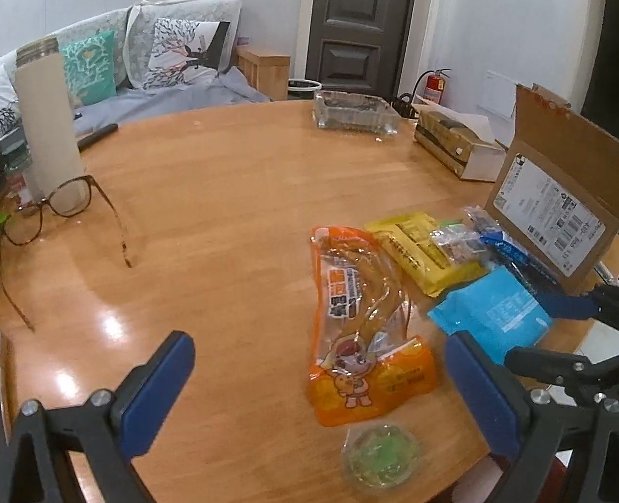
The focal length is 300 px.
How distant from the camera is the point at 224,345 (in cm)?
19.3

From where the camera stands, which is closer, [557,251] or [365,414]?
[365,414]

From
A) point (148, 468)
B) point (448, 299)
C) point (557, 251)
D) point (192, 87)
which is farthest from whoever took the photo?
point (192, 87)

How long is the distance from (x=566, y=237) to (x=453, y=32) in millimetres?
2336

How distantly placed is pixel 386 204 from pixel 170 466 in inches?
12.85

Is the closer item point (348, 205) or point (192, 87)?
point (348, 205)

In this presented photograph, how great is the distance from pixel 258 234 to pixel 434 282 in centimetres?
16.3

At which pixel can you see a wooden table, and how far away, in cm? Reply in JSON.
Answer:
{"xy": [224, 189], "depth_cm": 33.6}

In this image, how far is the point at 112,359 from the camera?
0.169 meters

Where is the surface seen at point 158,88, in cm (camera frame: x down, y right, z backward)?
(-78.7, -74.3, -117.4)

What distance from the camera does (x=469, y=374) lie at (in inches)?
3.43

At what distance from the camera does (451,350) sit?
0.104 m

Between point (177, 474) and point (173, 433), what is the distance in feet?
0.089

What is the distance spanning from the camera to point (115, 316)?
0.641 feet

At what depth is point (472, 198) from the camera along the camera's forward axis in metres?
0.381

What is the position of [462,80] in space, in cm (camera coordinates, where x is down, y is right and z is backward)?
(-127.8, 113.8, -177.5)

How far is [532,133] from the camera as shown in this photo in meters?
0.229

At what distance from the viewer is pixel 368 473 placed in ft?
0.437
